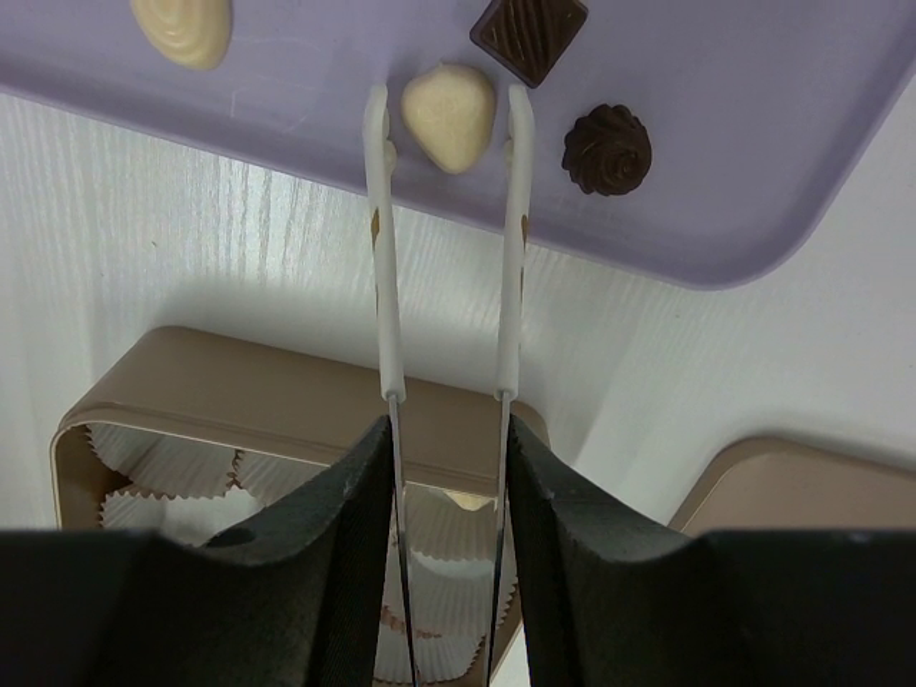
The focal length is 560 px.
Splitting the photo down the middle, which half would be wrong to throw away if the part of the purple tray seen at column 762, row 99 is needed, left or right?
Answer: Right
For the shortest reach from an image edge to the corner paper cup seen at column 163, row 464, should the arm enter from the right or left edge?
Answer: Left
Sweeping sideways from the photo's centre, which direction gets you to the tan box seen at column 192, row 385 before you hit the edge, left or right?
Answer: Left
